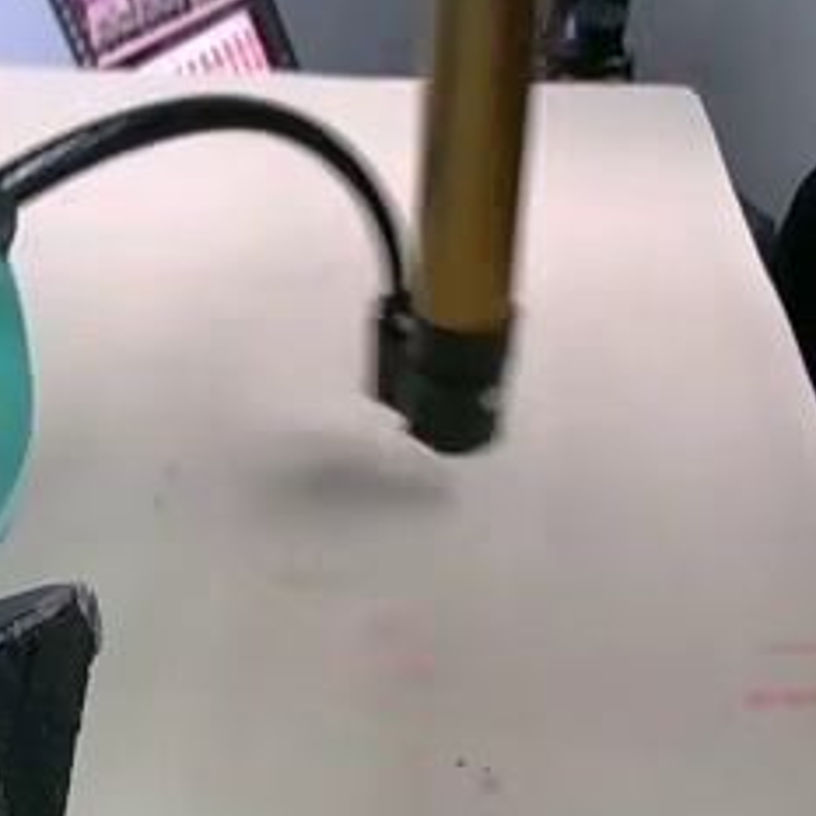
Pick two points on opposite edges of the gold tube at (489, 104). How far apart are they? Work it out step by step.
Actual span ~ 2.2 cm
Edge pixels: (429, 100), (527, 108)
Apparent span = sqrt((527 - 429)**2 + (108 - 100)**2) = 98 px
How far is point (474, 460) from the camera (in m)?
0.406
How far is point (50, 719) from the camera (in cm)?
9.1
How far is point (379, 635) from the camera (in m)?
0.338
